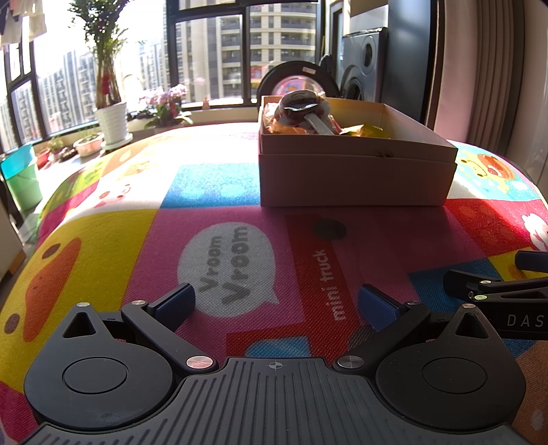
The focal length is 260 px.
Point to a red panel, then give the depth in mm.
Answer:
[325,284], 168 mm

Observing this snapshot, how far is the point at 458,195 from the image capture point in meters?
0.267

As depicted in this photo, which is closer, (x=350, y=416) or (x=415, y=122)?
(x=350, y=416)

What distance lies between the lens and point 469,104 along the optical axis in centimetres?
46.4

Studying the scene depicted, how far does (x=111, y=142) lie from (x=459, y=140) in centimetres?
249.8

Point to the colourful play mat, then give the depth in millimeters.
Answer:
[103, 240], 196 millimeters

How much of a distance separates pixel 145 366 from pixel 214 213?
7.41 inches

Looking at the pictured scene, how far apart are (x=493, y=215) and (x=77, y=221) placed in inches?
19.34

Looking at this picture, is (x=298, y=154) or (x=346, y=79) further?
(x=346, y=79)

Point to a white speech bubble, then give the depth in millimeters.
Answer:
[228,270], 179 millimeters

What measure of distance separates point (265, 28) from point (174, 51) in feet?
2.857

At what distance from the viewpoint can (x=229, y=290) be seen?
0.165m

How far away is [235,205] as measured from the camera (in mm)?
244

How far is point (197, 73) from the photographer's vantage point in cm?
207.0

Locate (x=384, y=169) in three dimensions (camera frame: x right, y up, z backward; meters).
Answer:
(0.100, 0.052, -0.217)

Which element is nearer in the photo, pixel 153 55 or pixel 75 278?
pixel 75 278

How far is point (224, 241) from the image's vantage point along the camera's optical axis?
203mm

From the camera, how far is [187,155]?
341 mm

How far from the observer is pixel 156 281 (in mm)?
166

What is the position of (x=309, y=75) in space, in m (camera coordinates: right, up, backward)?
(0.197, 0.886, -1.310)
